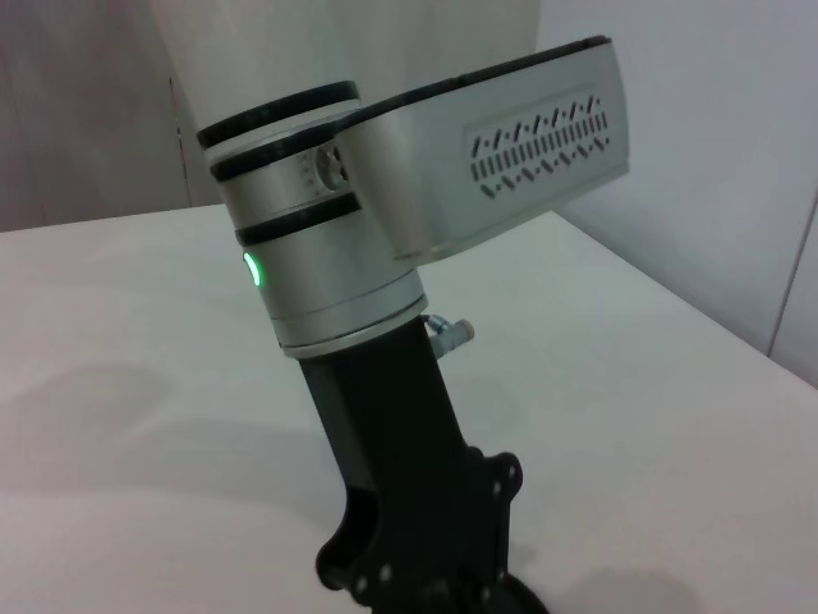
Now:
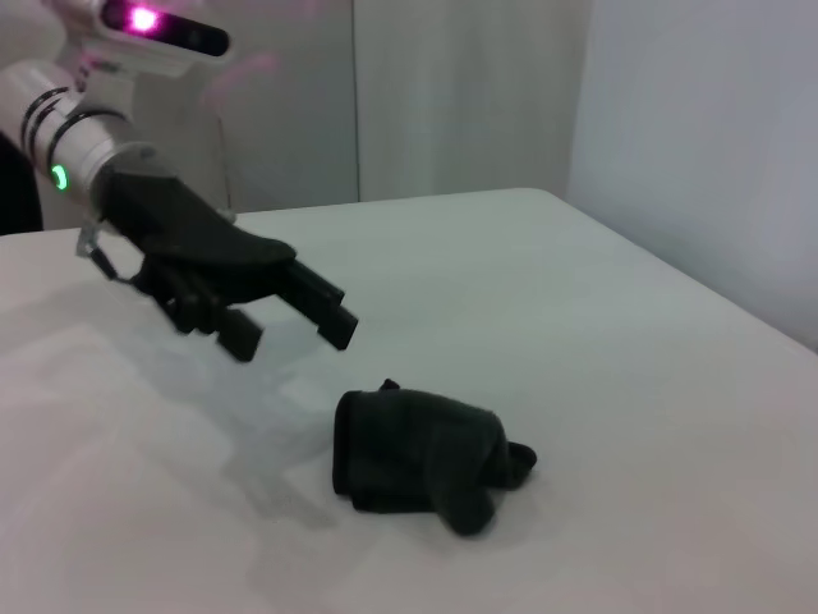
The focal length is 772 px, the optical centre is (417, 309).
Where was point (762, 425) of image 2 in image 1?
[699, 451]
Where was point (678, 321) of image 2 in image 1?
[619, 330]
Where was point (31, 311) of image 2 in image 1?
out of view
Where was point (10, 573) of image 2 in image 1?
out of view
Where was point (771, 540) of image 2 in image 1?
[703, 591]
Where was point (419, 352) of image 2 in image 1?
hidden
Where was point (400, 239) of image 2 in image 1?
hidden
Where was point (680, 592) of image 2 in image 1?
out of view
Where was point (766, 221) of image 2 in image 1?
[709, 218]
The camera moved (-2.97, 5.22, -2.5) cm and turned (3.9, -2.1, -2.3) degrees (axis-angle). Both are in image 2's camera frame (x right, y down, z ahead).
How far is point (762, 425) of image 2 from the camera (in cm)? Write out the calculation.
Same point in image 1: (699, 451)
Lens distortion: small
With the camera's turn undone = (699, 451) rotated by (-3.9, 2.1, 2.3) degrees = (729, 521)
Shift in y = 521 - 425 = 96 px
Pixels from centre = 521 - 309 = 212 px
Depth = (focal length * move down - pixels from centre * move ahead) / shift = (772 * 5.22 - 212 * (-2.5)) / 96 = (4029.84 - (-530)) / 96 = 4559.84 / 96 = 47.5 cm
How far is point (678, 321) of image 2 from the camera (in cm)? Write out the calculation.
Same point in image 1: (619, 330)
Lens distortion: small
With the camera's turn undone = (619, 330) rotated by (-3.9, 2.1, 2.3) degrees = (648, 392)
Shift in y = 392 - 321 = 71 px
Pixels from centre = 392 - 309 = 83 px
Depth = (focal length * move down - pixels from centre * move ahead) / shift = (772 * 5.22 - 83 * (-2.5)) / 71 = (4029.84 - (-207.5)) / 71 = 4237.34 / 71 = 59.7 cm
